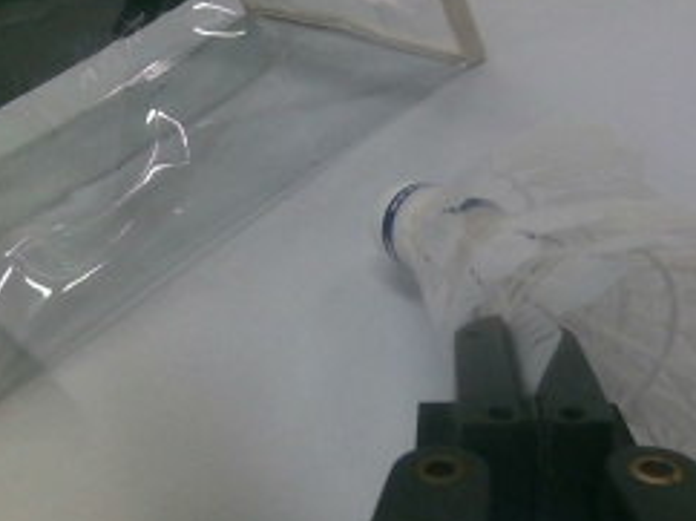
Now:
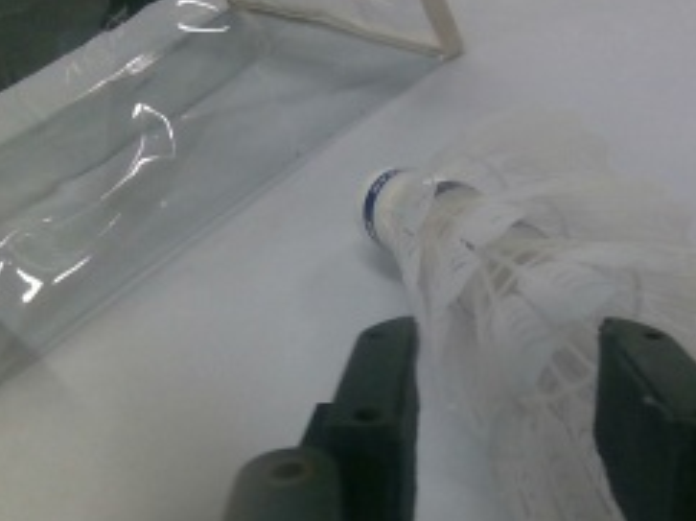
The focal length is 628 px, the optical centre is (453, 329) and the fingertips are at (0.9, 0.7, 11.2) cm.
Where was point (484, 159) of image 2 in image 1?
[509, 174]
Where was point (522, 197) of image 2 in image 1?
[548, 213]
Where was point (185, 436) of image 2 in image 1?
[196, 453]
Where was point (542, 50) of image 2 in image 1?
[567, 57]
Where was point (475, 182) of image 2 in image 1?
[500, 199]
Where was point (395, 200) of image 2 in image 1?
[415, 218]
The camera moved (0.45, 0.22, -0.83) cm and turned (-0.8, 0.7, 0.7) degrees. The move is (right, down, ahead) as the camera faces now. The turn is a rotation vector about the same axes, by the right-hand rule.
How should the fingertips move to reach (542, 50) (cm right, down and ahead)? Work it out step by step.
Match in image 1: (567, 57)
Lens distortion: small
With the camera's turn undone = (567, 57) rotated by (0.8, -0.7, -0.7) degrees = (556, 46)
Shift in x = 556 - 542 = 14 px
Pixels from centre = 556 - 453 = 103 px
Depth = (focal length * move right - pixels from centre * move ahead) / shift = (628 * 0.45 - 103 * (-0.83)) / 14 = (282.6 - (-85.49)) / 14 = 368.09 / 14 = 26.3 cm
Right of the camera = (x - centre x) * depth / focal length = (542 - 453) * 26.3 / 628 = 3.7 cm
Down from the camera = (y - centre y) * depth / focal length = (50 - 329) * 26.3 / 628 = -11.7 cm
From the fingertips = (right, down, depth) - fingertips = (3.7, -11.7, 26.3) - (0.9, 0.7, 11.2) = (2.8, -12.4, 15.1) cm
Is that point where the fingertips would close? no
